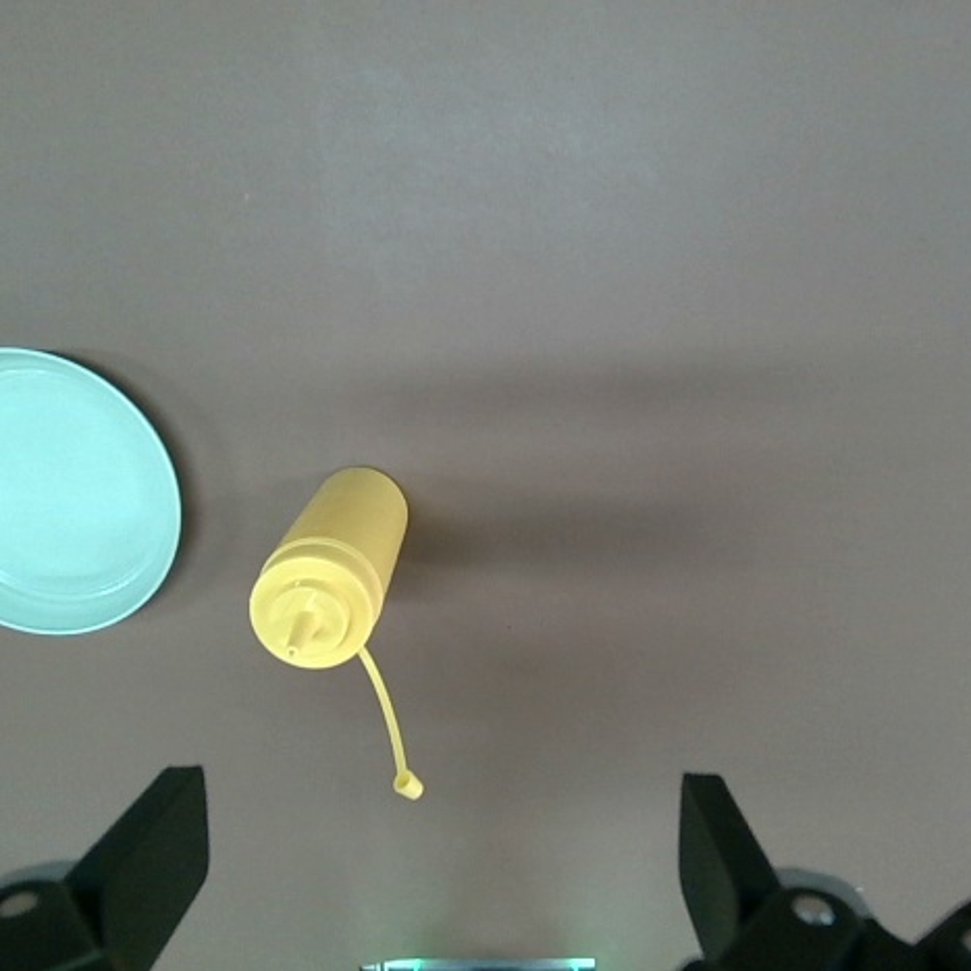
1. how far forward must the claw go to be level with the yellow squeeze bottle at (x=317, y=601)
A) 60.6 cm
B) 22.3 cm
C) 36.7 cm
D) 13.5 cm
B
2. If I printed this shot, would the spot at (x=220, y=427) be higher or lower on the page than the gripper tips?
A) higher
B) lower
A
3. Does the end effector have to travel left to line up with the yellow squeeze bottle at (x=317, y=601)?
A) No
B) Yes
B
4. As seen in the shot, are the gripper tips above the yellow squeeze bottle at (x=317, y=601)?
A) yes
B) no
B
